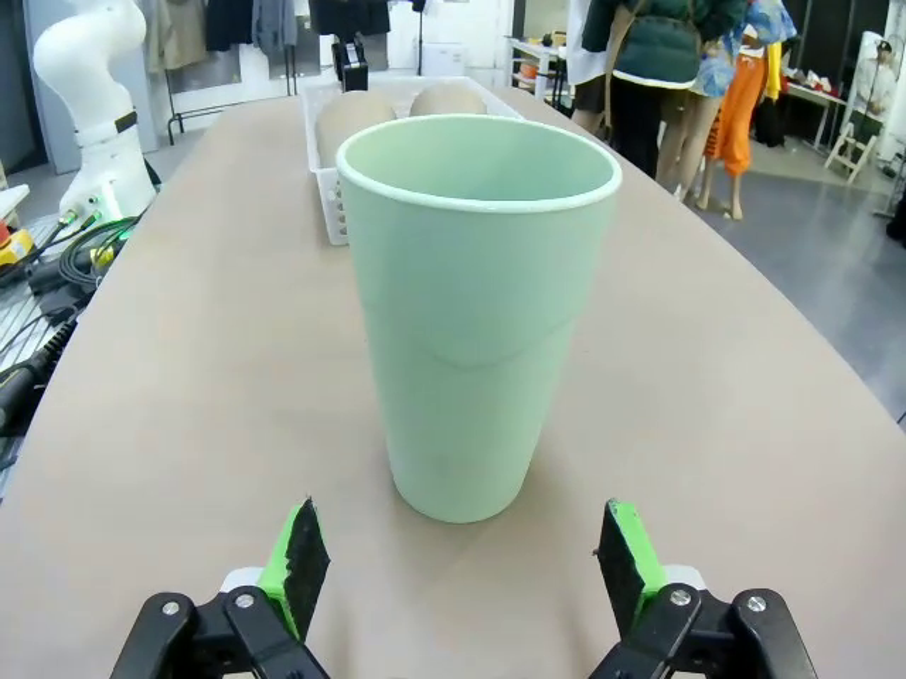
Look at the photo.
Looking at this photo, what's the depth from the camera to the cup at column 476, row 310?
Estimated at 14.1 cm.
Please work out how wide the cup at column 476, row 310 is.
7.3 cm
